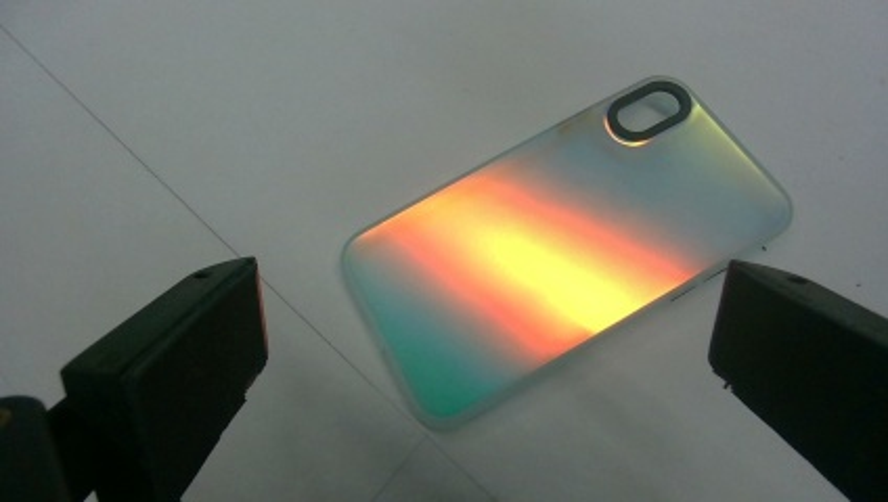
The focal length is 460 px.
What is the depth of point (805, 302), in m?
0.07
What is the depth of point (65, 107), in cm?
20.6
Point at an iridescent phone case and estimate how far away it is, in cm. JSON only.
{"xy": [612, 212], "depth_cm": 16.9}
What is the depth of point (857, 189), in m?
0.16
